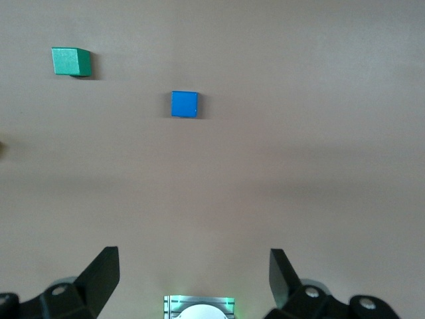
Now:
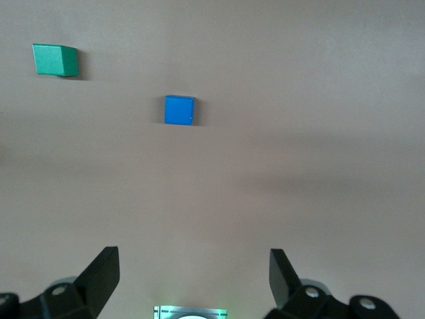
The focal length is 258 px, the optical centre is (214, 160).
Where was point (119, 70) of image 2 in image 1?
[128, 69]
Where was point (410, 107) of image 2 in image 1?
[398, 95]
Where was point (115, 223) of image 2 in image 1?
[126, 214]
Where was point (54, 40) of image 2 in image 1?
[70, 44]
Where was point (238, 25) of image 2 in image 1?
[236, 25]
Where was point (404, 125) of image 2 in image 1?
[394, 113]
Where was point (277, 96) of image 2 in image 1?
[274, 89]
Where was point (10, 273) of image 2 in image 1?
[28, 266]
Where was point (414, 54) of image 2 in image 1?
[399, 46]
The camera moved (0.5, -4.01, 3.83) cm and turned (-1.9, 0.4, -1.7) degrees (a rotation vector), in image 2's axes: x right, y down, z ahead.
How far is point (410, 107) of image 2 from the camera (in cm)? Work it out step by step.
Same point in image 1: (398, 95)
Lens distortion: small
With the camera's turn undone = (398, 95) rotated by (1.9, -0.4, 1.7) degrees = (399, 92)
Disparity in y = 92 − 107 = -15 px
Pixels from centre = 92 − 160 = -68 px
Depth = (focal length × move down − pixels from centre × move ahead) / disparity = (258 × (-4.01) − (-68) × 3.83) / (-15) = (-1034.58 − (-260.44)) / (-15) = -774.14 / (-15) = 51.6 cm
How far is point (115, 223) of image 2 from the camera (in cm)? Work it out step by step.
Same point in image 1: (126, 214)
Lens distortion: small
With the camera's turn undone = (126, 214) rotated by (1.9, -0.4, 1.7) degrees = (123, 203)
Disparity in y = 203 − 223 = -20 px
Pixels from centre = 203 − 160 = 43 px
Depth = (focal length × move down − pixels from centre × move ahead) / disparity = (258 × (-4.01) − 43 × 3.83) / (-20) = (-1034.58 − 164.69) / (-20) = -1199.27 / (-20) = 60.0 cm
